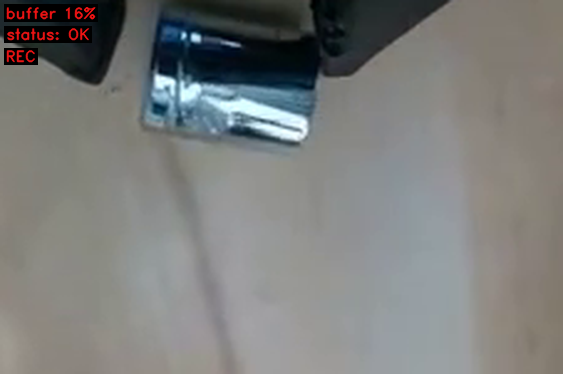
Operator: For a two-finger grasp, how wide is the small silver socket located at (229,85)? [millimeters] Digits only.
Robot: 21
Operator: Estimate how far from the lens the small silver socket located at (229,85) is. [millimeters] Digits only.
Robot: 100
